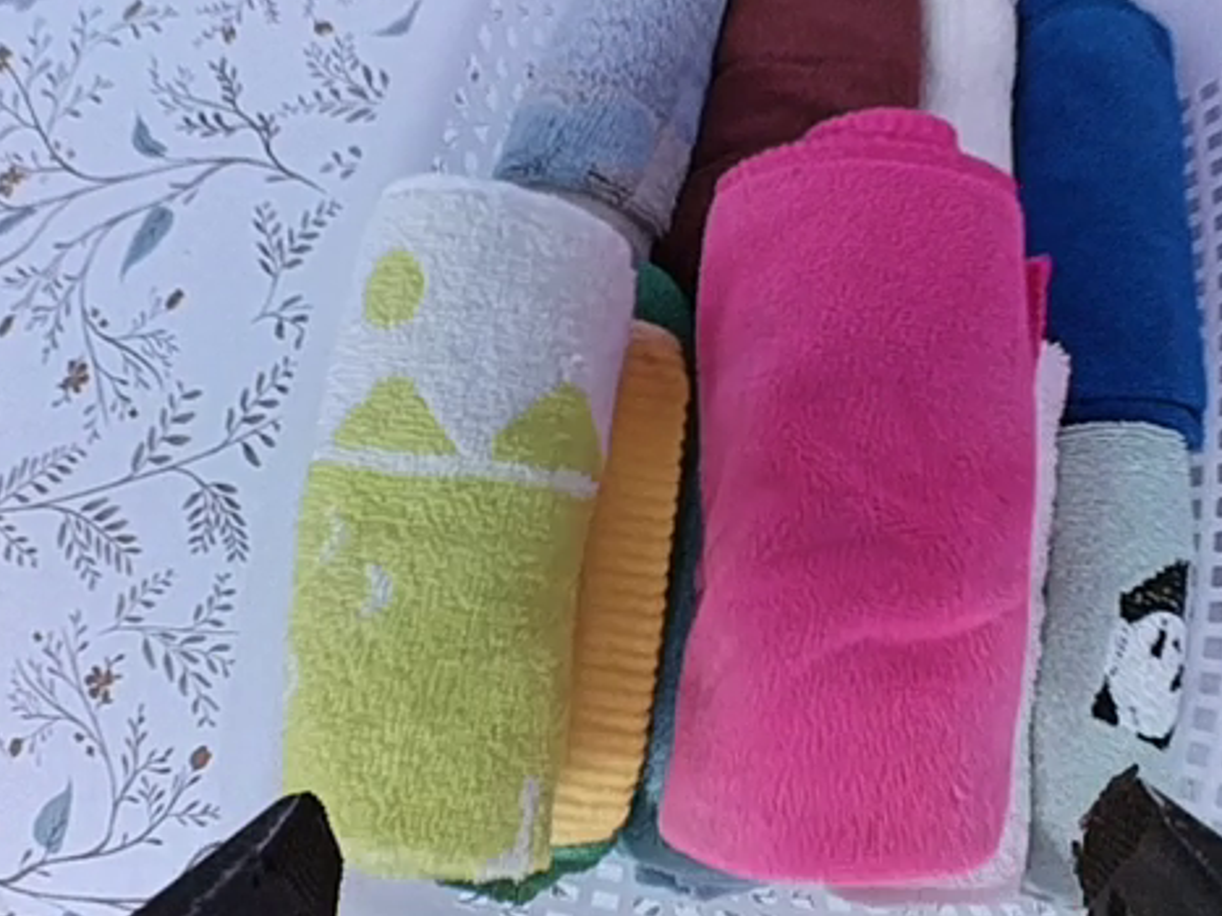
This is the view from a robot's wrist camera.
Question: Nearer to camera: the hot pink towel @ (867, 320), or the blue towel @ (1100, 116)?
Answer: It's the hot pink towel.

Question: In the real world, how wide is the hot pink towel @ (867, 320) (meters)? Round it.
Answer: About 0.07 meters, judging by the image.

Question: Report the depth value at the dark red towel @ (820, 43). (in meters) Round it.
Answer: Approximately 0.26 meters.

